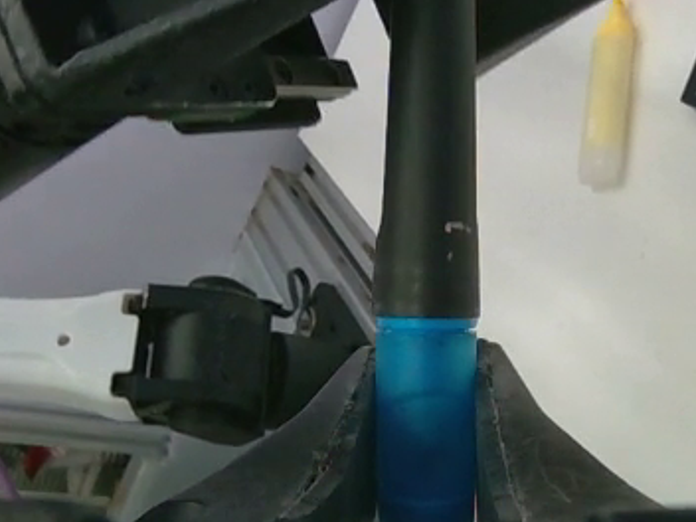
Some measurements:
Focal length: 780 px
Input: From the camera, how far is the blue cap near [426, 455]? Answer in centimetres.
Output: 11.5 centimetres.
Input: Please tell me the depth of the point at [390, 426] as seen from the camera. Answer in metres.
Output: 0.116 metres.
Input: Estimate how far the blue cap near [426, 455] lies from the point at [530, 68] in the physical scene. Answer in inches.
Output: 14.7 inches.
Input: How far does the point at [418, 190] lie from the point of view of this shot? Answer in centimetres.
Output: 11.6 centimetres.
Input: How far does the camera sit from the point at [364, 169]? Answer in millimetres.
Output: 598 millimetres.
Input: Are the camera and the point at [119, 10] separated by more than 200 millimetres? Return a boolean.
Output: False
